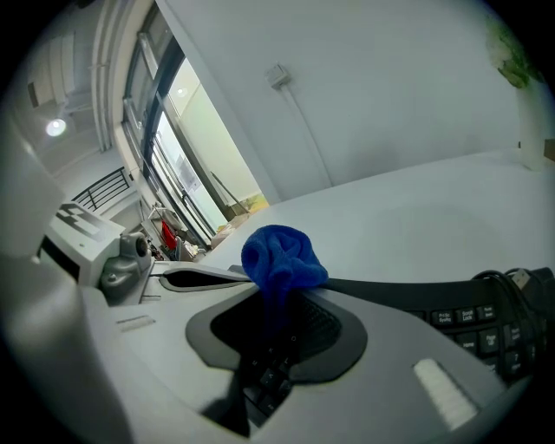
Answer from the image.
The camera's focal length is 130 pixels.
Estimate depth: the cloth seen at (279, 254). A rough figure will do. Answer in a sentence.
The cloth seen at (279, 254) appears at a camera distance of 10 cm.
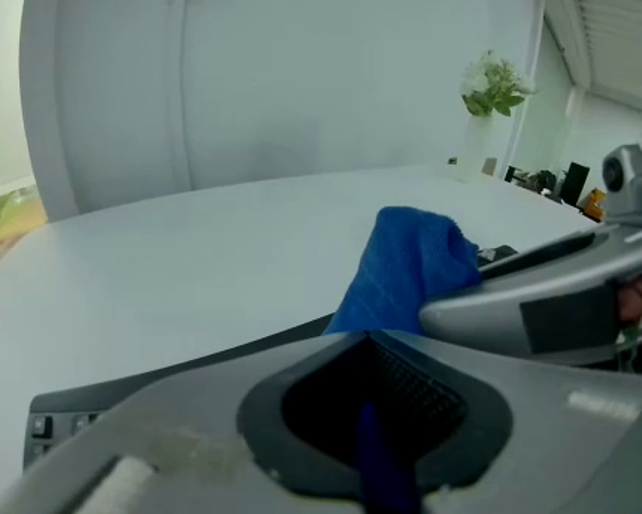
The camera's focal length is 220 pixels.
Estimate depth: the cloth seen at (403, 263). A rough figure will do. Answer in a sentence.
The cloth seen at (403, 263) appears at a camera distance of 11 cm.
